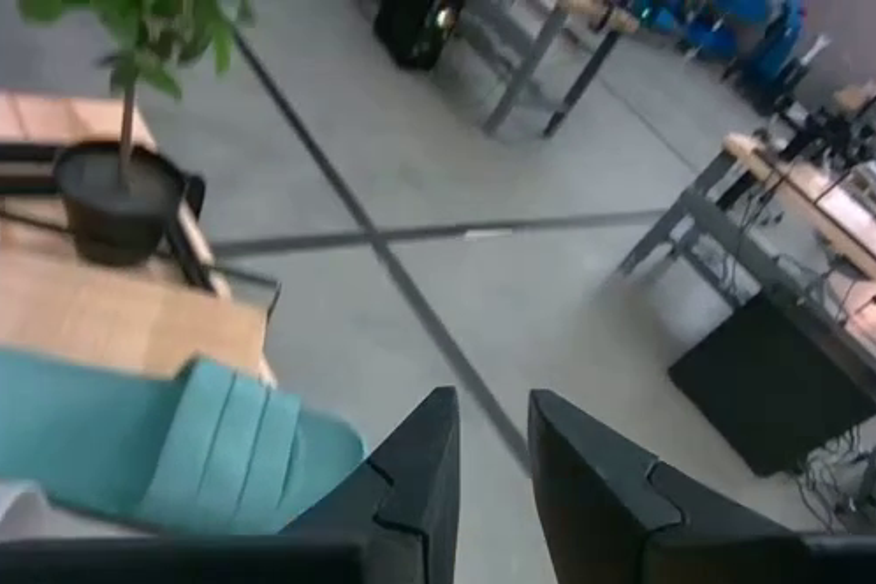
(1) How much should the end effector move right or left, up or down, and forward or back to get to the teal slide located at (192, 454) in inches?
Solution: 6.1 to the left; 5.1 down; 6.8 forward
